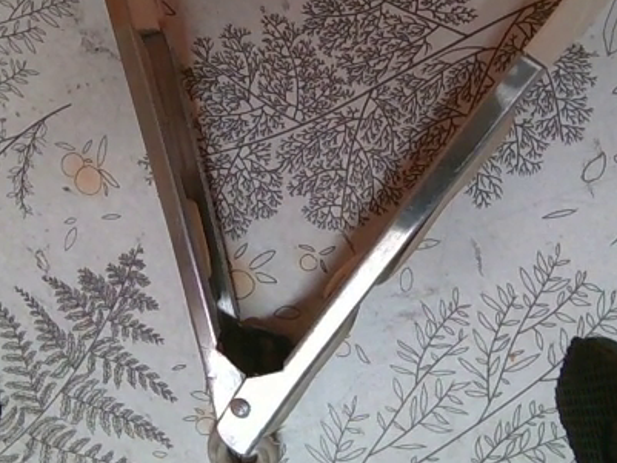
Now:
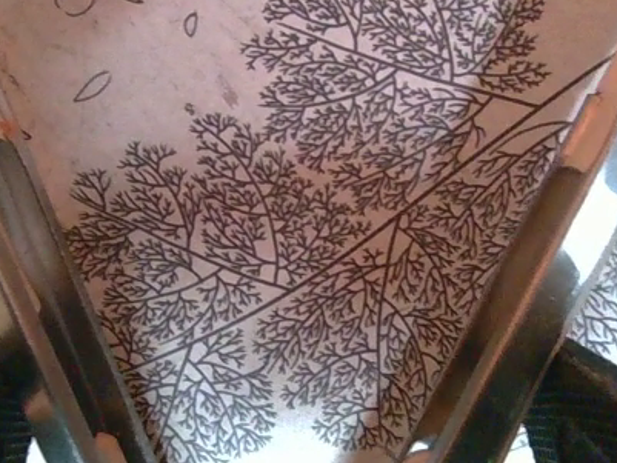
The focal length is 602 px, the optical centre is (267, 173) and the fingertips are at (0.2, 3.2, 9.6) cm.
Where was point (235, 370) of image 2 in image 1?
[263, 166]
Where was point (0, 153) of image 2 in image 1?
[157, 39]
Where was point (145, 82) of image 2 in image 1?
out of view
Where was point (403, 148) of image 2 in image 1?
[380, 49]
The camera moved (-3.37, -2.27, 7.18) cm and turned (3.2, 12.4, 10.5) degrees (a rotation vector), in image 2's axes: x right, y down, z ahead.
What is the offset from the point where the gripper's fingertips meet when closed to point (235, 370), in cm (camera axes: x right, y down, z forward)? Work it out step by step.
Same point in image 1: (263, 166)
Lens distortion: small
With the camera's turn undone = (263, 166) rotated by (-3.2, -12.4, -10.5) degrees = (133, 213)
Shift in y = 213 − 370 = -157 px
Pixels from centre = 213 − 173 = 40 px
Depth = (focal length × move down − pixels from centre × move ahead) ÷ shift = (602 × (-2.27) − 40 × 7.18) ÷ (-157) = (-1366.54 − 287.2) ÷ (-157) = -1653.74 ÷ (-157) = 10.5 cm
Right of the camera = (x − centre x) × depth ÷ focal length = (235 − 267) × 10.5 ÷ 602 = -0.6 cm
Down from the camera = (y − centre y) × depth ÷ focal length = (370 − 173) × 10.5 ÷ 602 = 3.4 cm
Offset = (right, down, depth) − fingertips = (-0.6, 3.4, 10.5) − (0.2, 3.2, 9.6) = (-0.8, 0.2, 0.9) cm
Between the fingers? maybe
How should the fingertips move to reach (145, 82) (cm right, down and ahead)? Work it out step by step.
Same point in image 1: out of view, so can't triangulate
Estimated depth ≈ 9.9 cm
Right of the camera = (x − centre x) × depth ÷ focal length = (145 − 267) × 9.9 ÷ 602 = -2.0 cm
Down from the camera = (y − centre y) × depth ÷ focal length = (82 − 173) × 9.9 ÷ 602 = -1.5 cm
Offset = (right, down, depth) − fingertips = (-2.0, -1.5, 9.9) − (0.2, 3.2, 9.6) = (-2.2, -4.7, 0.3) cm
Between the fingers? no
